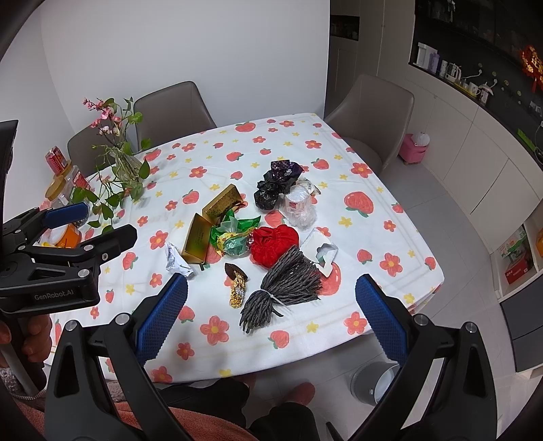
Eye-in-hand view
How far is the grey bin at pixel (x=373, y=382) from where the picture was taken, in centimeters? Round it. 60 cm or so.
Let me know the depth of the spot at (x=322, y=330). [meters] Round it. It's roughly 0.32 m from the lens.
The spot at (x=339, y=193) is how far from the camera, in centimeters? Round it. Maybe 51 cm.
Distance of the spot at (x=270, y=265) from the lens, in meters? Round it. 0.36 m, roughly.
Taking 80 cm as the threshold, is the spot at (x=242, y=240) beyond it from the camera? No
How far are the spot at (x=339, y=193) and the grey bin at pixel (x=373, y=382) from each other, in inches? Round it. approx 32 in
